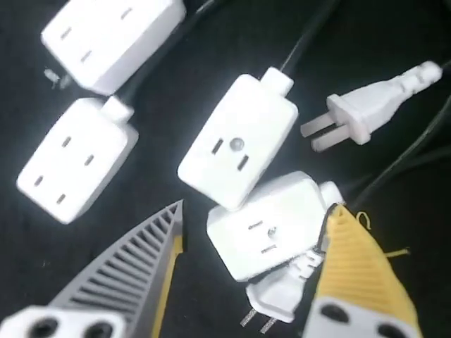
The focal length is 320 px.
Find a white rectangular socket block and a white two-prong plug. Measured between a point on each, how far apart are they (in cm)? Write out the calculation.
White rectangular socket block: pixel (277, 224), depth ≈ 12.6 cm
White two-prong plug: pixel (357, 113), depth ≈ 11.2 cm
Offset across the image ≈ 4.8 cm
Depth offset = 12.6 − 11.2 = 1.4 cm
Distance = √(offset across the image² + depth offset²) = √(4.8² + 1.4²) = 5.0 cm
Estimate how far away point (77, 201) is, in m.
0.132
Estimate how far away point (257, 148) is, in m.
0.120
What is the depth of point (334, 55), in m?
0.128
